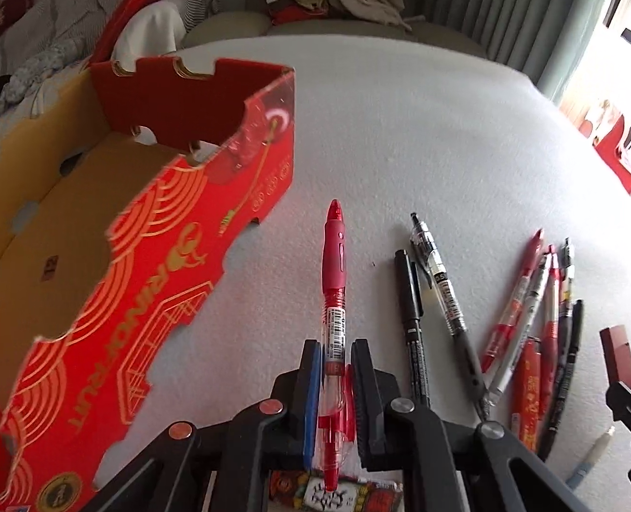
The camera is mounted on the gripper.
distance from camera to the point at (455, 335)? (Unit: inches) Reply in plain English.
The point at (455, 335) is at a depth of 5 inches.
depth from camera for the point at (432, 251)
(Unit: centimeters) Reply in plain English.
Relative to the camera, the point at (432, 251) sits at a depth of 15 centimeters.
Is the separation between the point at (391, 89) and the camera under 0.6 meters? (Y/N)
Y.
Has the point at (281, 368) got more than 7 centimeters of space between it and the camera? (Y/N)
Y.
